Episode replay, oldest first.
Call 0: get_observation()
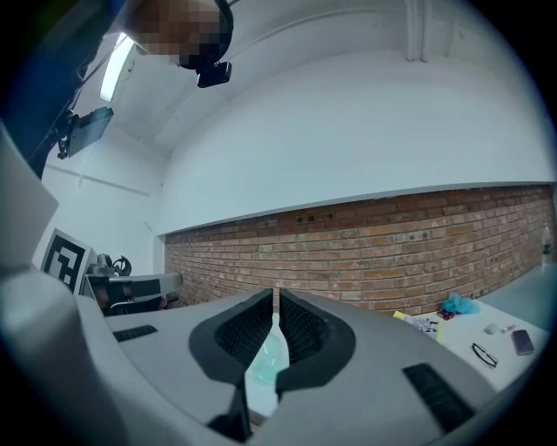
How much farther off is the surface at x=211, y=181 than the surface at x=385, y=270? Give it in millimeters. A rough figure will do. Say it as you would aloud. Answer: Five hundred sixty-four millimetres
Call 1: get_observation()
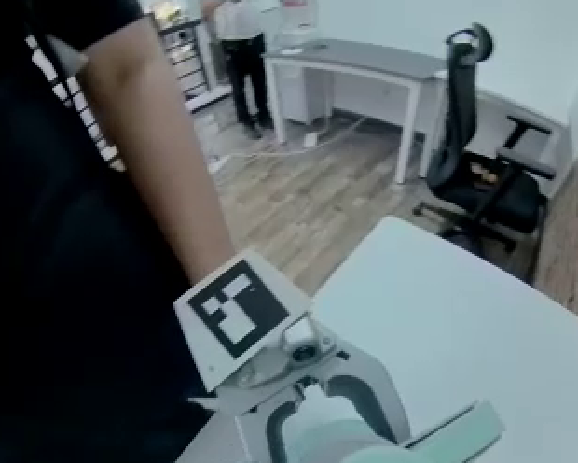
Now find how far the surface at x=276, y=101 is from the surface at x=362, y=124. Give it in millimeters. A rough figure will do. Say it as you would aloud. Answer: Eight hundred seventy-two millimetres
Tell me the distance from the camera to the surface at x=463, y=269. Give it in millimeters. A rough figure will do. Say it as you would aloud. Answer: Four hundred eighty-seven millimetres
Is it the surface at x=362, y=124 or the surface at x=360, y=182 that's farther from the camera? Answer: The surface at x=362, y=124
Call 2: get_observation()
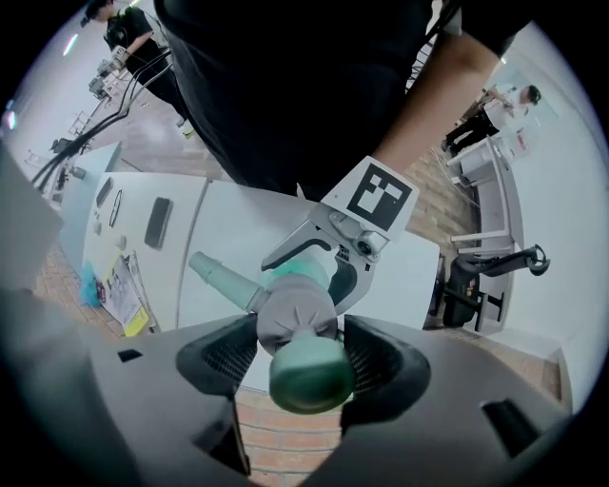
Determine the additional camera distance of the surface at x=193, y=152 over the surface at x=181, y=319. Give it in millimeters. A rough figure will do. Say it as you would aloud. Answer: Eight hundred fifteen millimetres
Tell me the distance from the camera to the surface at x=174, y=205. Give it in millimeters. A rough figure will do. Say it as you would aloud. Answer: Three hundred thirty-nine millimetres
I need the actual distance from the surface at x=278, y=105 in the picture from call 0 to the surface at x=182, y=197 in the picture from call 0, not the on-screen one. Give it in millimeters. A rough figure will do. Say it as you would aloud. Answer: One thousand four hundred thirty-five millimetres
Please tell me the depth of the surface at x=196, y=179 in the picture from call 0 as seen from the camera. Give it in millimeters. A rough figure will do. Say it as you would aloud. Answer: One thousand two hundred seventy-seven millimetres
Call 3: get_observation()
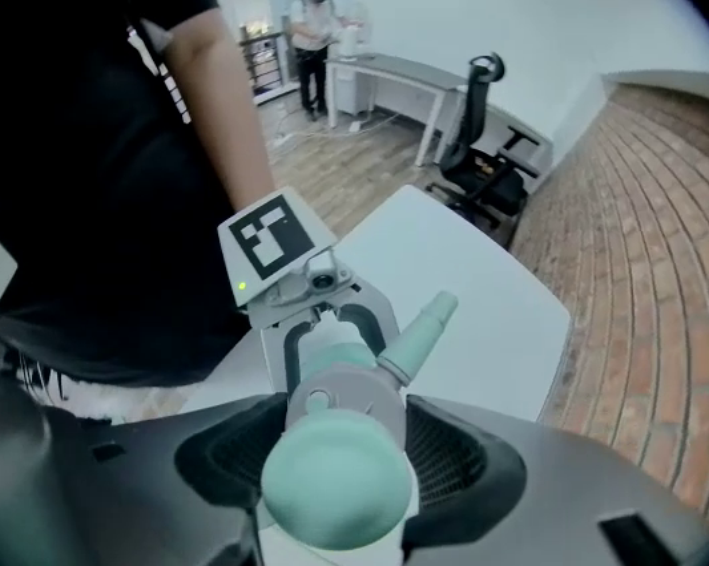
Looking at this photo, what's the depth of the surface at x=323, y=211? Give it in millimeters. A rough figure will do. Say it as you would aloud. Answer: One thousand five hundred six millimetres
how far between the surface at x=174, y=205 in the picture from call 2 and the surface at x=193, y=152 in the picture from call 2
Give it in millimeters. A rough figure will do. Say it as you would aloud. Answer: One thousand four hundred eleven millimetres
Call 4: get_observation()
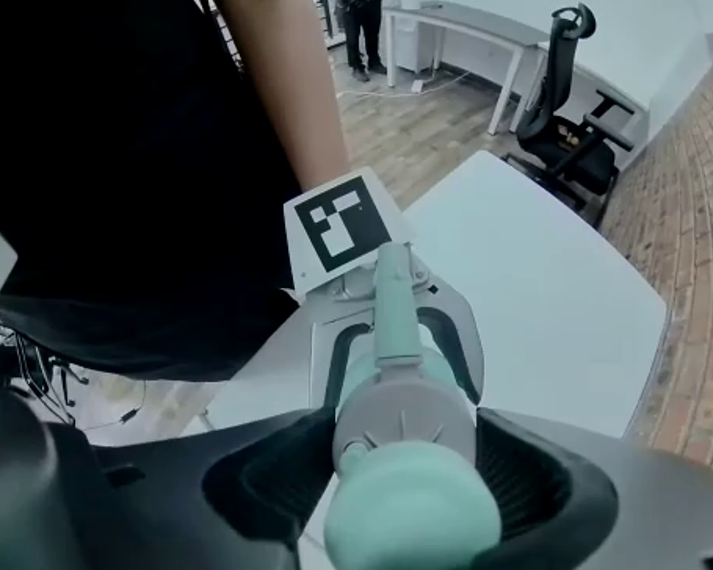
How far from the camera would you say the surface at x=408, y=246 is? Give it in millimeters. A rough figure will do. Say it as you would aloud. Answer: One hundred sixty-three millimetres
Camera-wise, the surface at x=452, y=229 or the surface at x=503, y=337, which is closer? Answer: The surface at x=503, y=337
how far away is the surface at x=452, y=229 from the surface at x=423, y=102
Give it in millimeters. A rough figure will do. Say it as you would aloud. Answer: Two thousand one hundred eighteen millimetres
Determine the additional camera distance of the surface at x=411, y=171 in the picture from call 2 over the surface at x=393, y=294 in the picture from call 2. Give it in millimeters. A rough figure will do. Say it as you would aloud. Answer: Nine hundred nine millimetres
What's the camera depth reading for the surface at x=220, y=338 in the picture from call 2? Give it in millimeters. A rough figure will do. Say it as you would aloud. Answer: Sixty-six millimetres
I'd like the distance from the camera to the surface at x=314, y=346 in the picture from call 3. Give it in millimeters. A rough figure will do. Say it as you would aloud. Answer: Three hundred fifty-one millimetres
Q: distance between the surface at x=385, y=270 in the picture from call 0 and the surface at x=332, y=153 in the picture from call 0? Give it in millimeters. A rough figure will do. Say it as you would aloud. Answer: Six hundred ninety-six millimetres
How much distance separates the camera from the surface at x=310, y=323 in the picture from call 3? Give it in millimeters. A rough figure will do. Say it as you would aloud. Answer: One hundred seventy-four millimetres
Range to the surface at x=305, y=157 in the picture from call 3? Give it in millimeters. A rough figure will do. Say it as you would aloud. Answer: One thousand eight hundred ten millimetres
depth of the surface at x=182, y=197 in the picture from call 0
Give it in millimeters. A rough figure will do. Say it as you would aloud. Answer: One thousand three hundred eighty-eight millimetres
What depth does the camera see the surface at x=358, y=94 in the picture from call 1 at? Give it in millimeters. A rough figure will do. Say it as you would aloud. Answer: Two thousand seven hundred twelve millimetres
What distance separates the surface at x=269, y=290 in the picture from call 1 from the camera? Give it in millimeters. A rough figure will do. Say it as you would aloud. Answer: One hundred ninety-two millimetres
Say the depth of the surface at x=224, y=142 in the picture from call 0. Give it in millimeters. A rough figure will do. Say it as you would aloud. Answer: One thousand one hundred forty-four millimetres
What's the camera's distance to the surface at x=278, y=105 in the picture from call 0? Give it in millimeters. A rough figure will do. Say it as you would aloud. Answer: Eight hundred eighty-six millimetres
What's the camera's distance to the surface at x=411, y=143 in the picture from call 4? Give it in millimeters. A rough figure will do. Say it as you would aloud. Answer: One thousand five hundred ninety-seven millimetres
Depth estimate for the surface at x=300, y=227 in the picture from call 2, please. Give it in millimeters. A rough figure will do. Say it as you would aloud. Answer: One hundred sixty-eight millimetres
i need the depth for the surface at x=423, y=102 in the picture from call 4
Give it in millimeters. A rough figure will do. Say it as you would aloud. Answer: One thousand seven hundred ninety-three millimetres
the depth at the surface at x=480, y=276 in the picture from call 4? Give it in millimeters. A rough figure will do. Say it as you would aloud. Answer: Three hundred sixty-eight millimetres
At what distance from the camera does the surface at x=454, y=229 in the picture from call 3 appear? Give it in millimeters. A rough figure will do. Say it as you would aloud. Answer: Four hundred seventy-nine millimetres
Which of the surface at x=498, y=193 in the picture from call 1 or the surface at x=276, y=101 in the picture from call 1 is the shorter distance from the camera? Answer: The surface at x=498, y=193 in the picture from call 1
